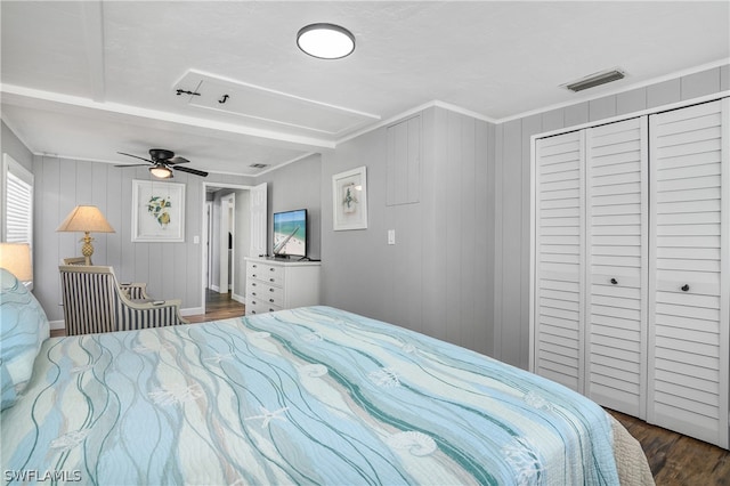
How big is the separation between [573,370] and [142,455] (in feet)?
10.0

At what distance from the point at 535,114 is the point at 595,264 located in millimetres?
1322

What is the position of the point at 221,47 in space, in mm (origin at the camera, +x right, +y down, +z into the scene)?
(-814, -1112, 2154)

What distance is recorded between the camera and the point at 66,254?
5.07 m

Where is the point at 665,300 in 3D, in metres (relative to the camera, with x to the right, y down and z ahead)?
(1.98, 0.38, 2.50)

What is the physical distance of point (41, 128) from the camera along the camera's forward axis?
3.74 meters

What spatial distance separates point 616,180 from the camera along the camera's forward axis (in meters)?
2.73

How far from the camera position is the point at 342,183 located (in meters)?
4.00

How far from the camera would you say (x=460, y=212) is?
319 cm

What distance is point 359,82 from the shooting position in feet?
8.69

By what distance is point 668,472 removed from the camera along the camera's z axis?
2027 millimetres

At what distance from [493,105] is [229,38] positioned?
6.77 feet

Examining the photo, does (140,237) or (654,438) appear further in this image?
(140,237)

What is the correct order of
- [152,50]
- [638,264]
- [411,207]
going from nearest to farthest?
[152,50], [638,264], [411,207]

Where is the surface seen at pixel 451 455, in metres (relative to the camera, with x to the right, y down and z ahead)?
(0.20, 0.49, 0.88)

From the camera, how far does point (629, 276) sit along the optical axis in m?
2.68

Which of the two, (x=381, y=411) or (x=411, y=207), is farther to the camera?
(x=411, y=207)

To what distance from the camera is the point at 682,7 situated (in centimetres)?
179

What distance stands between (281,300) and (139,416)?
10.7ft

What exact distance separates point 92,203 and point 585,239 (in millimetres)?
5897

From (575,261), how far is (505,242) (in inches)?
23.6

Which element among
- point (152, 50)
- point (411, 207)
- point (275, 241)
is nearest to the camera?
point (152, 50)

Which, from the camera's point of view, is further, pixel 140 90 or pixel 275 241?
pixel 275 241
